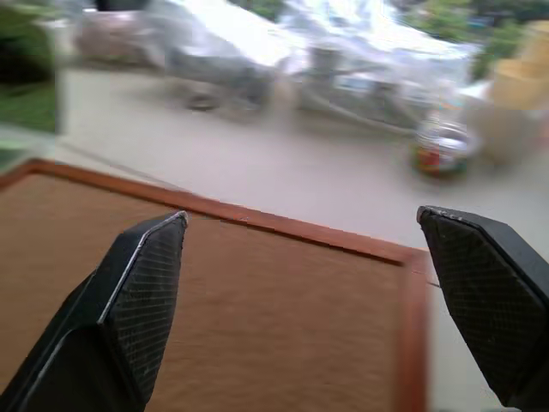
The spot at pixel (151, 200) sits 27.5 cm from the camera.
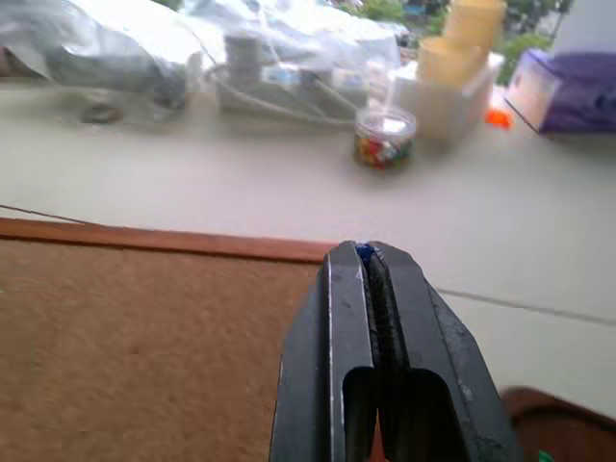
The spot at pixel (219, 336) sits 21.7 cm from the camera.
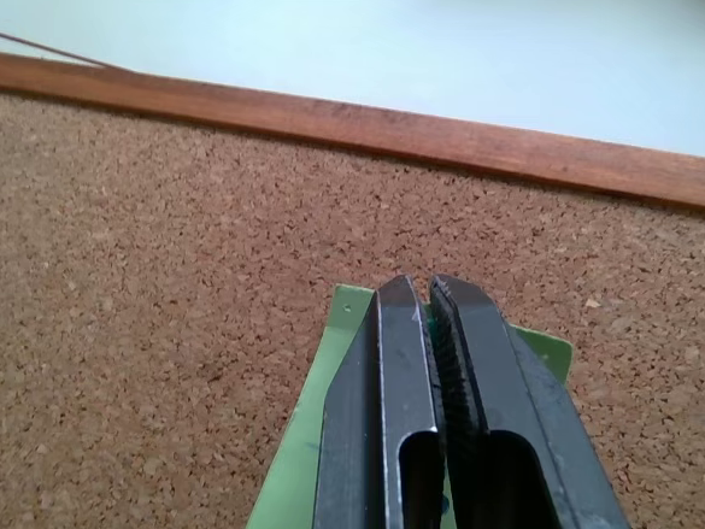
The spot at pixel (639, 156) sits 13.3 cm from the camera.
